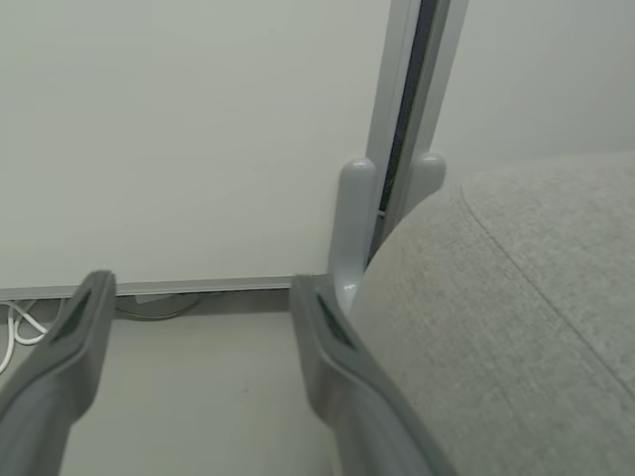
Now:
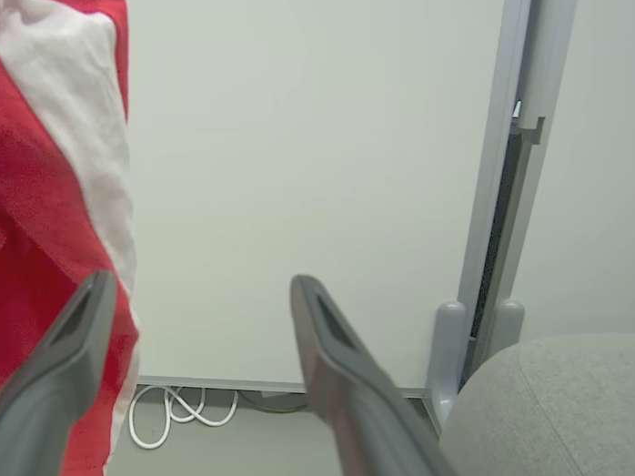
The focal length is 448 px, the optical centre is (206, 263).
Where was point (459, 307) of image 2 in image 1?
[369, 165]
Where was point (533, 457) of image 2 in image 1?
[508, 354]
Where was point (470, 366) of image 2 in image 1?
[379, 243]
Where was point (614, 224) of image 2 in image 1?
[561, 42]
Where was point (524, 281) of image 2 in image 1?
[445, 128]
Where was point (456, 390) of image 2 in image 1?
[362, 269]
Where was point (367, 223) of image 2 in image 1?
[246, 42]
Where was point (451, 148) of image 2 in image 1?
out of view
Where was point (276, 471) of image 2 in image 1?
[146, 392]
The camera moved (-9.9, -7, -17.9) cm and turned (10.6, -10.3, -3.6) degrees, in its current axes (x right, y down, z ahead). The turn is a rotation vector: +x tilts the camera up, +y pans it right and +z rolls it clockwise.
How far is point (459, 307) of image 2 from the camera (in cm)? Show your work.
In image 1: (369, 165)
Lens distortion: small
Without the rotation = (369, 165) rotated by (-10.6, 10.3, 3.6) degrees = (467, 258)
Shift in y = 258 - 307 = -49 px
Pixels from centre = 258 - 263 = -5 px
Depth = (focal length * move down - pixels from centre * move ahead) / shift = (448 * (-7) - (-5) * (-17.9)) / (-49) = (-3136 - 89.5) / (-49) = -3225.5 / (-49) = 65.8 cm
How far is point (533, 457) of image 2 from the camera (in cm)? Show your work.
In image 1: (508, 354)
Lens distortion: too large to triangulate
Depth: about 31.0 cm
